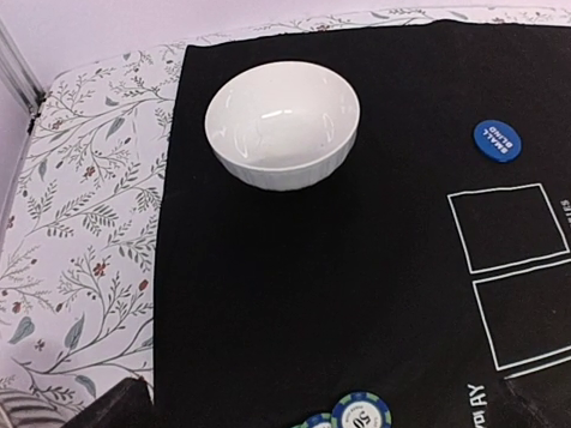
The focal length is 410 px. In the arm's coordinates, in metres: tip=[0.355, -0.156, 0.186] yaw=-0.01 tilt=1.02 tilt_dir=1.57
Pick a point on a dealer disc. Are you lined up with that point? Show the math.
Dealer disc: pixel (362, 422)
Where the gripper would land if lowered vertically: (327, 423)
Gap right in the picture ≈ 0.023 m
Gap up in the picture ≈ -0.001 m
Picture right, in the arm's axes = (cos(yaw), sin(yaw)) = (cos(-0.01), sin(-0.01)) = (1.000, -0.010)
Picture up, in the arm's axes = (-sin(yaw), cos(yaw)) = (0.010, 1.000)
Move = gap right · picture right + gap up · picture up = 0.023 · (1.000, -0.010) + (-0.001) · (0.010, 1.000) = (0.023, -0.001) m
Target = tip + move = (0.355, -0.156) + (0.023, -0.001) = (0.378, -0.157) m
Distance to move = √(0.023² + (-0.001)²) = 0.023 m
Lined up (within 0.02 m)? 0.023 ≥ 0.02, so no
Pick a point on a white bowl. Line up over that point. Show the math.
White bowl: pixel (282, 120)
Where the gripper would land if lowered vertically: (327, 423)
Gap right in the picture ≈ -0.035 m
Gap up in the picture ≈ 0.241 m
Picture right, in the arm's axes = (cos(yaw), sin(yaw)) = (cos(-0.01), sin(-0.01)) = (1.000, -0.010)
Picture up, in the arm's axes = (-sin(yaw), cos(yaw)) = (0.010, 1.000)
Move = gap right · picture right + gap up · picture up = -0.035 · (1.000, -0.010) + 0.241 · (0.010, 1.000) = (-0.033, 0.241) m
Target = tip + move = (0.355, -0.156) + (-0.033, 0.241) = (0.322, 0.085) m
Distance to move = √((-0.033)² + 0.241²) = 0.243 m
Already lined up (within 0.02 m)? 0.243 ≥ 0.02, so no
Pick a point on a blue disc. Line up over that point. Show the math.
Blue disc: pixel (498, 140)
Where the gripper would land if lowered vertically: (327, 423)
Gap right in the picture ≈ 0.166 m
Gap up in the picture ≈ 0.233 m
Picture right, in the arm's axes = (cos(yaw), sin(yaw)) = (cos(-0.01), sin(-0.01)) = (1.000, -0.010)
Picture up, in the arm's axes = (-sin(yaw), cos(yaw)) = (0.010, 1.000)
Move = gap right · picture right + gap up · picture up = 0.166 · (1.000, -0.010) + 0.233 · (0.010, 1.000) = (0.168, 0.231) m
Target = tip + move = (0.355, -0.156) + (0.168, 0.231) = (0.523, 0.075) m
Distance to move = √(0.168² + 0.231²) = 0.286 m
Already lined up (within 0.02 m)? 0.286 ≥ 0.02, so no
